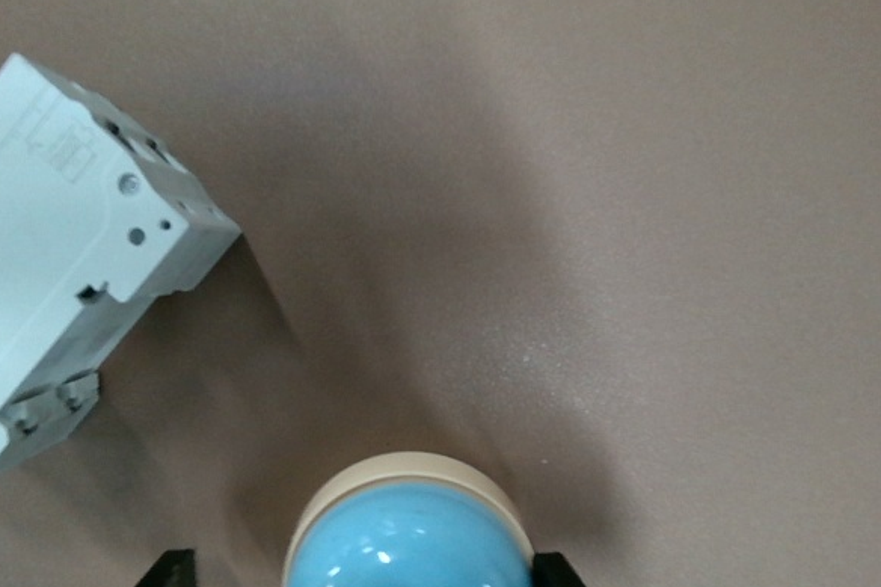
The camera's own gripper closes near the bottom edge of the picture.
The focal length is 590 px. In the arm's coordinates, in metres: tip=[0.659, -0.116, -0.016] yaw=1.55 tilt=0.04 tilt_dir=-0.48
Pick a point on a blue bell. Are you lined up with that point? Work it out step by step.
Blue bell: pixel (408, 586)
Spot straight below the gripper: (364, 559)
Gap right in the image ~ 0.013 m
Gap up in the image ~ 0.018 m (as if seen from straight overhead; perspective puts the point's pixel below the landing spot)
Image right, in the arm's axes = (cos(yaw), sin(yaw)) = (cos(1.55), sin(1.55)) = (0.021, 1.000)
Image up, in the arm's axes = (-sin(yaw), cos(yaw)) = (-1.000, 0.021)
Move = gap right * image right + gap up * image up = 0.013 * (0.021, 1.000) + 0.018 * (-1.000, 0.021) = (-0.018, 0.013) m
Target = tip + move = (0.659, -0.116) + (-0.018, 0.013) = (0.641, -0.103) m
Distance to move = sqrt((-0.018)**2 + 0.013**2) = 0.022 m
Lined up (within 0.02 m)? 0.022 >= 0.02, so no
